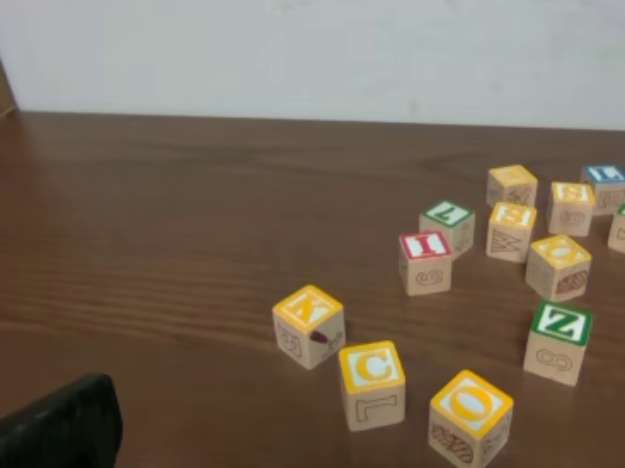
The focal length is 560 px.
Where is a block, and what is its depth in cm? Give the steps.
Pixel: (470, 405)
Endpoints: (434, 395), (503, 446)
Apparent size = √((503 - 434)² + (446 - 395)²) = 86 px
True size ≈ 4.1 cm
Depth = focal length · true size / apparent size = 560 · 4.1 / 86 = 26.7 cm
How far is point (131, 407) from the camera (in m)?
0.29
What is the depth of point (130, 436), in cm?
28.1
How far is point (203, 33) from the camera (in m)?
0.60
